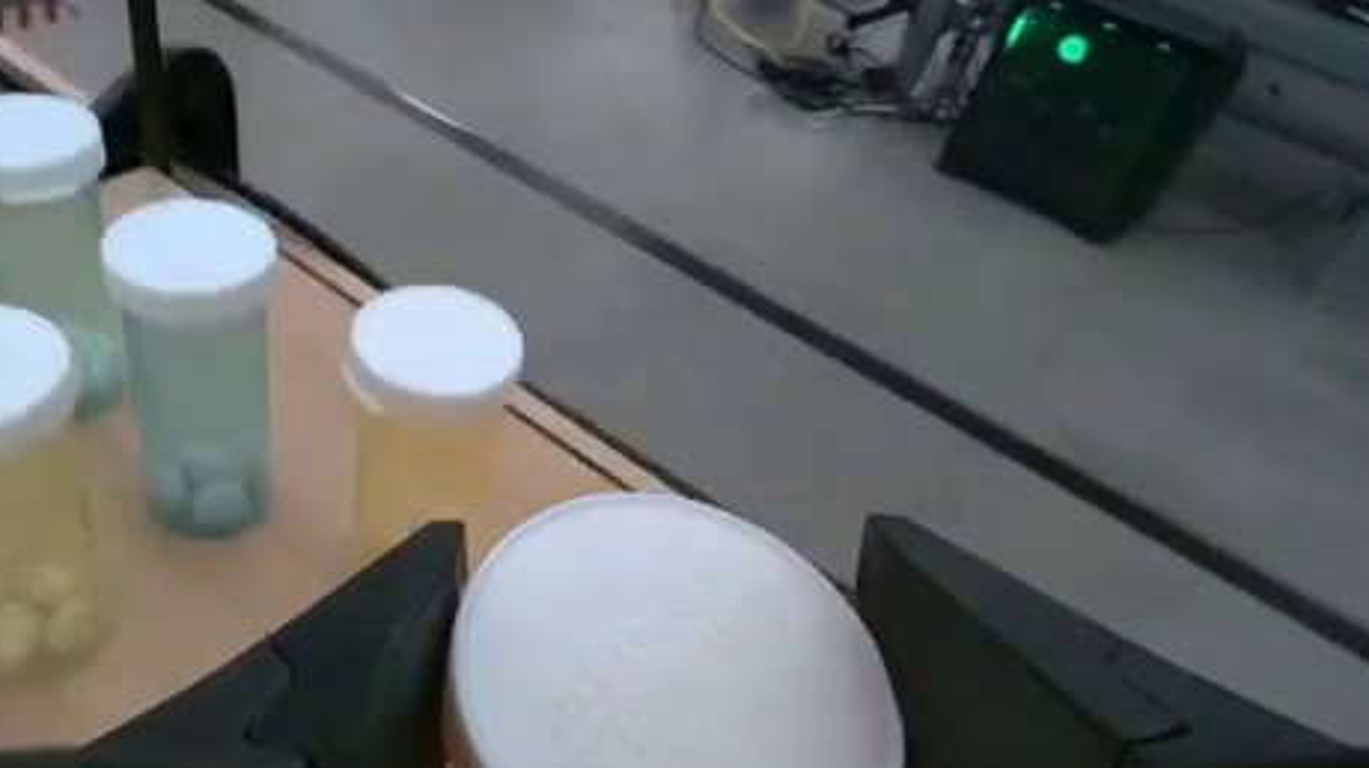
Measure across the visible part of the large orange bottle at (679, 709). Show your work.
Actual size ≈ 4.3 cm
Edges: (444, 709), (897, 709)
Size in the image = 897 − 444 = 453 px
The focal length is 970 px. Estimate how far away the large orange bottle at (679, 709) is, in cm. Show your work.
Depth = focal length × actual size ÷ size in the image = 970 × 4.3 ÷ 453 = 9.2 cm
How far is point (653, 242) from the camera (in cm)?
204.1
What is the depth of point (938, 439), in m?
1.66
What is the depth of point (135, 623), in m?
0.17
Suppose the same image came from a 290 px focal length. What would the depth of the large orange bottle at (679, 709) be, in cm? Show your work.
Depth = focal length × actual size ÷ size in the image = 290 × 4.3 ÷ 453 = 2.8 cm
